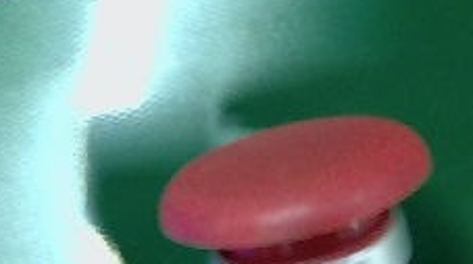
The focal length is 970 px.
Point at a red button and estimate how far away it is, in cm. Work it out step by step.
Position in the image: (294, 181)
Opposite edges: (161, 216), (426, 150)
Span in the image = √((426 − 161)² + (216 − 150)²) = 273 px
Physical span ≈ 4.0 cm
Distance from the camera = focal length × physical span / span in the image = 970 × 4.0 / 273 = 14.2 cm
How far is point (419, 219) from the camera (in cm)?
17.3
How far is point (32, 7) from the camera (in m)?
0.167
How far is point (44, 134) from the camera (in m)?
0.171
